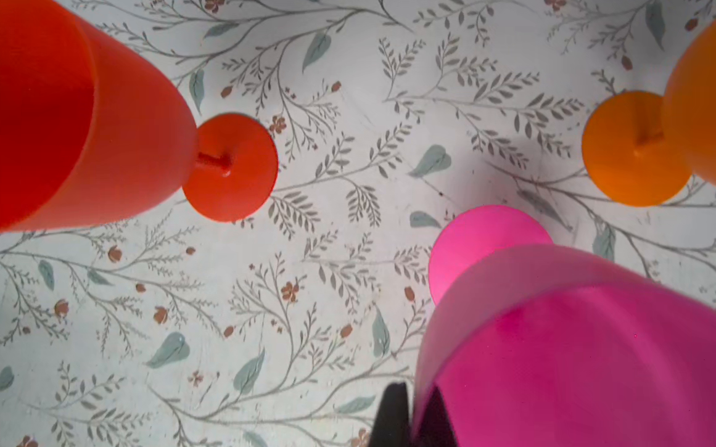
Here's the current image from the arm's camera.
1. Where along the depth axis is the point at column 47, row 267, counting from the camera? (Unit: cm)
35.2
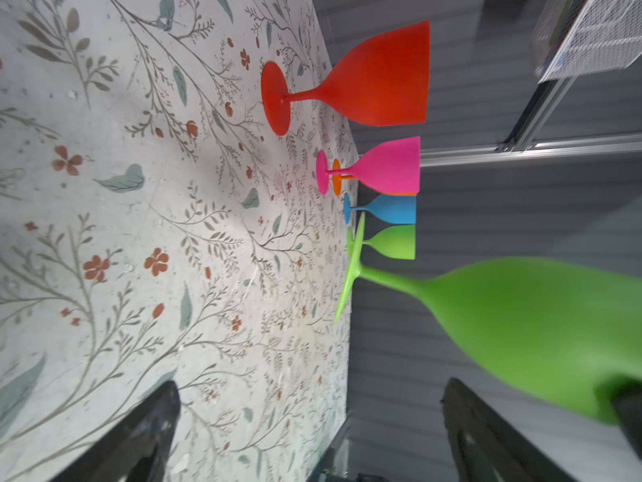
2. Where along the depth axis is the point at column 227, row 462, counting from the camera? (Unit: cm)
24.0
